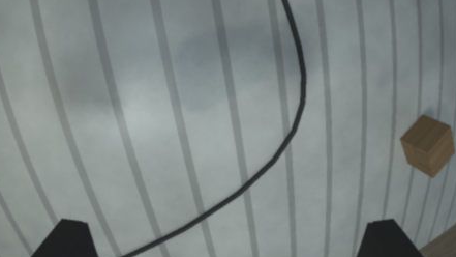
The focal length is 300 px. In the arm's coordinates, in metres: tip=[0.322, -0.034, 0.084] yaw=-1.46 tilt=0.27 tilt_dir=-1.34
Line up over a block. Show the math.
Block: at (428, 145)
Going straight down, the gripper lands at: (182, 134)
Error right in the image ≈ 0.218 m
Error up in the image ≈ -0.025 m
Image right, in the arm's axes = (cos(yaw), sin(yaw)) = (cos(-1.46), sin(-1.46)) = (0.111, -0.994)
Image up, in the arm's axes = (-sin(yaw), cos(yaw)) = (0.994, 0.111)
Move = error right * image right + error up * image up = 0.218 * (0.111, -0.994) + (-0.025) * (0.994, 0.111) = (-0.001, -0.219) m
Target = tip + move = (0.322, -0.034) + (-0.001, -0.219) = (0.321, -0.253) m
Distance to move = sqrt((-0.001)^2 + (-0.219)^2) = 0.219 m
Lined up before moving (within 0.02 m)? 0.219 >= 0.02, so no
